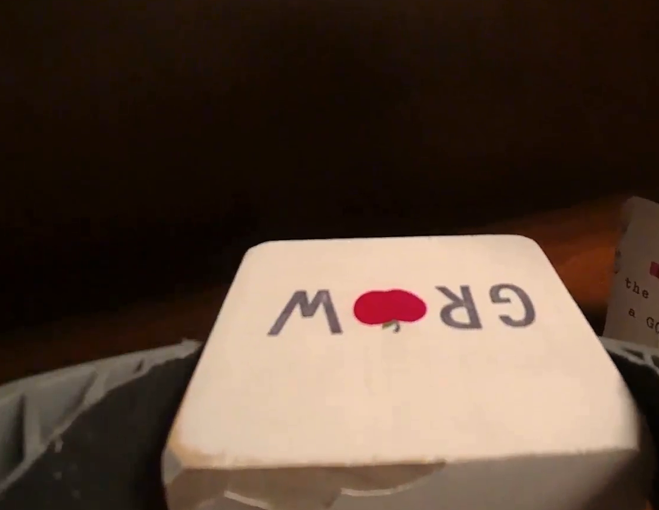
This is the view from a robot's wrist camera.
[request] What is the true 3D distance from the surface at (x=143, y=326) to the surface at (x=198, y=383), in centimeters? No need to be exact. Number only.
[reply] 18
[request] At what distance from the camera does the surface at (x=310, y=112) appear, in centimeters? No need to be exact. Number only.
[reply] 32
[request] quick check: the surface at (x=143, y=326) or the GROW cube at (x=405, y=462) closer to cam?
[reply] GROW cube at (x=405, y=462)
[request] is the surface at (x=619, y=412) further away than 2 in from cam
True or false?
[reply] True
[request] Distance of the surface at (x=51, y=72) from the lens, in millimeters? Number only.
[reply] 269
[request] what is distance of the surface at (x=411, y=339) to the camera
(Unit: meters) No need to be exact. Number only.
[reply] 0.10
